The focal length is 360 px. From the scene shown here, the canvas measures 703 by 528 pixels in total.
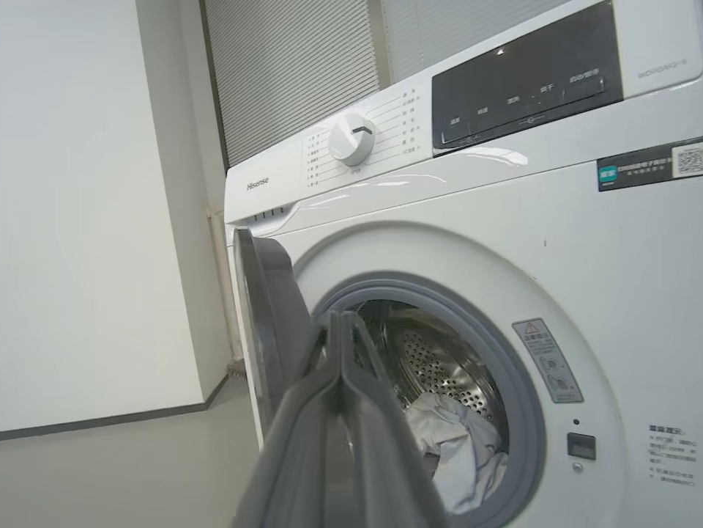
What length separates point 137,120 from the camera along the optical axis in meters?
1.26

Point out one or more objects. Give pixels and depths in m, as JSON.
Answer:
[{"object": "white wall", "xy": [7, 204], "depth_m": 1.230}]

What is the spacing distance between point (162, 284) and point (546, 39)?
1468 mm

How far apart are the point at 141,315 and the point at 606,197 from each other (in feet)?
5.09

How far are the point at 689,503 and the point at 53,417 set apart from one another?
1887 mm

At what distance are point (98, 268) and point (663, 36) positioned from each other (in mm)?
1646

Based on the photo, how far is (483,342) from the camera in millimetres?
346

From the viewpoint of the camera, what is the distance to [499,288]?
336 mm

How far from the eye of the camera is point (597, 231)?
0.898 ft

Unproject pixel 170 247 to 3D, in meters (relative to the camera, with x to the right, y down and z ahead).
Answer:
(-0.730, -0.066, 1.394)

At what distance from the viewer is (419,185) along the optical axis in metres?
0.36

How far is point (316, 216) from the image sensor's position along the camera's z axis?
0.44 m

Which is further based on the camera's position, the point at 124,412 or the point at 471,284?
the point at 124,412

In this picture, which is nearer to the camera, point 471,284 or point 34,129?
point 471,284

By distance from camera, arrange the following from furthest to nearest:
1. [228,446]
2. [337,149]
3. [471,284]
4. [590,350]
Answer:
[228,446], [337,149], [471,284], [590,350]

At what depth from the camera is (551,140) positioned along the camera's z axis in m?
0.29

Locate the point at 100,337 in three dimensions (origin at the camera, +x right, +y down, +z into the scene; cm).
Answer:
(-101.0, 29.8, 136.4)

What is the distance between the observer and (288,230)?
47.0 centimetres
